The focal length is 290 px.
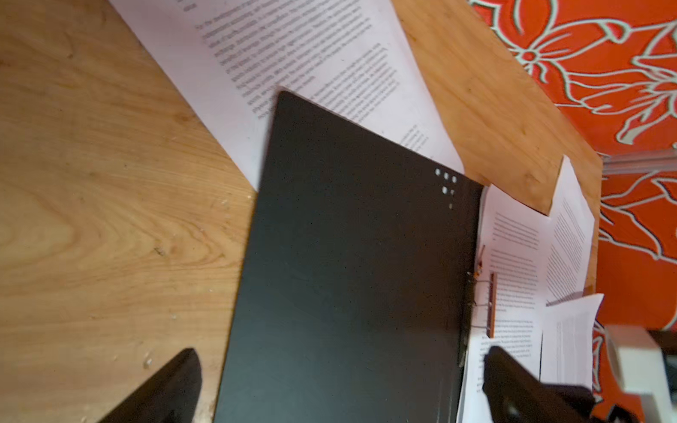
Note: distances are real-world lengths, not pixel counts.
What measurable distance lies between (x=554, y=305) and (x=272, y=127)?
546 mm

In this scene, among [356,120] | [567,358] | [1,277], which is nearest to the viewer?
[1,277]

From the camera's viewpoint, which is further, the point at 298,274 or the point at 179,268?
the point at 298,274

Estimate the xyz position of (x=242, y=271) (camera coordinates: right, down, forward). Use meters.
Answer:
(-0.064, 0.036, 0.195)

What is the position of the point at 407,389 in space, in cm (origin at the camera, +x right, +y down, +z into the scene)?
(6.7, 16.0, 28.7)

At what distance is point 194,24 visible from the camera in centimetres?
17.4

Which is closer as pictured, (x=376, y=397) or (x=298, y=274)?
(x=298, y=274)

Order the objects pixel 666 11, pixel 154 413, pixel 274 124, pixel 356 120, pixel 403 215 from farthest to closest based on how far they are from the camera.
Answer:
1. pixel 666 11
2. pixel 403 215
3. pixel 356 120
4. pixel 274 124
5. pixel 154 413

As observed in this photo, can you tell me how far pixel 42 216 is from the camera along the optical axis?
0.460 ft

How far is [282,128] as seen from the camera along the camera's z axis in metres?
0.206

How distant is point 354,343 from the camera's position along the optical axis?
249 millimetres

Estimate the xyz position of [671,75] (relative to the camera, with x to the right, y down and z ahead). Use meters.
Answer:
(0.509, -0.194, 0.426)

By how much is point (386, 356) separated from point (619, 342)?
0.542ft

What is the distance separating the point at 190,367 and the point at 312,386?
0.159 m

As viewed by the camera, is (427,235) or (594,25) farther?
(594,25)

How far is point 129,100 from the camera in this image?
0.157 meters

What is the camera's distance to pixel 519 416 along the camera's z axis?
0.080 m

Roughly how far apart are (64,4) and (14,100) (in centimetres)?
5.2

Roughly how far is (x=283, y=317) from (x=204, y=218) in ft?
0.282

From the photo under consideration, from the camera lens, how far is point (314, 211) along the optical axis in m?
0.225

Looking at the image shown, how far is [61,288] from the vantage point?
5.72 inches

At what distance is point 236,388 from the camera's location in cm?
19.4

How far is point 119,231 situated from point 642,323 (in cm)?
92.5
